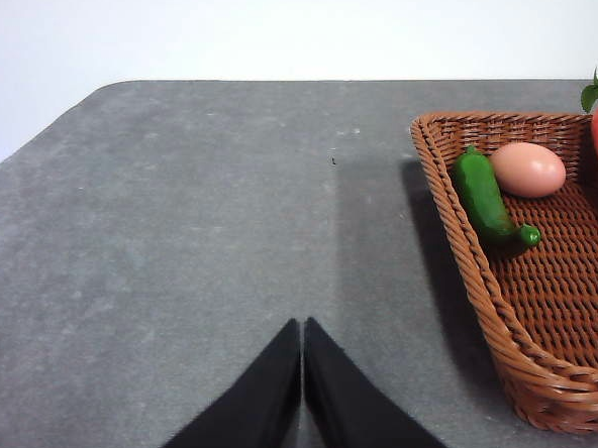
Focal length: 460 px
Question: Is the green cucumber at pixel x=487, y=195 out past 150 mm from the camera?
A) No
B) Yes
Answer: B)

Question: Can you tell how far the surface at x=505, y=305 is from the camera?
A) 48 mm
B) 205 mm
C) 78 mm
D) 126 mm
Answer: B)

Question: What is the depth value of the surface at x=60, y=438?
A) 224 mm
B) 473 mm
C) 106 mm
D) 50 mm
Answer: A)

